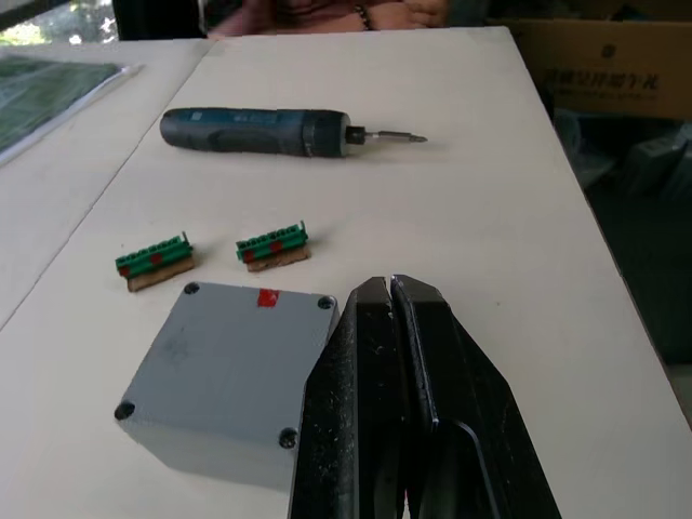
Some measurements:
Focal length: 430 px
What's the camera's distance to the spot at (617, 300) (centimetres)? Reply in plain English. Estimated at 26 centimetres.
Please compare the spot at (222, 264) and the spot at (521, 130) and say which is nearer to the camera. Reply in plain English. It's the spot at (222, 264).
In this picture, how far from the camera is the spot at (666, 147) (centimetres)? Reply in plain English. 112 centimetres.
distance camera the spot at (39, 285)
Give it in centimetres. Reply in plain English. It's about 29 centimetres away.
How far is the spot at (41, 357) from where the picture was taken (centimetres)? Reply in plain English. 25 centimetres.
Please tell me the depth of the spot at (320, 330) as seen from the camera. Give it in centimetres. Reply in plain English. Maybe 19 centimetres.
